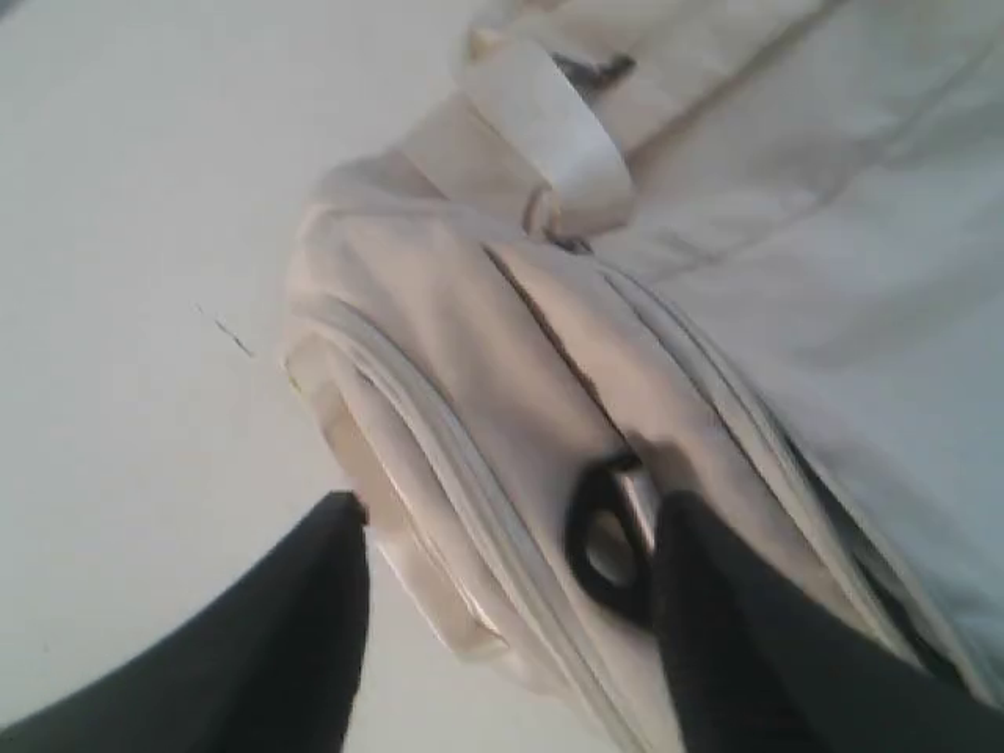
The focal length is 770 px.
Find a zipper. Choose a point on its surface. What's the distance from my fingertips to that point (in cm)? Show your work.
Where the fingertips would meet: at (511, 546), depth ≈ 12.0 cm
Zipper: at (499, 534), depth ≈ 20.2 cm
Forward = object depth - fingertip depth = 20.2 - 12.0 = 8.2 cm
Right of the fingertips ≈ -0.2 cm
Down from the fingertips ≈ 1.9 cm
Total distance = √(forward² + right² + down²) = √(8.2² + (-0.2)² + 1.9²) = 8.4 cm
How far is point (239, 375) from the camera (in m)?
0.424
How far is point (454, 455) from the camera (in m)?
0.210
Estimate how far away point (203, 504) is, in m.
0.413
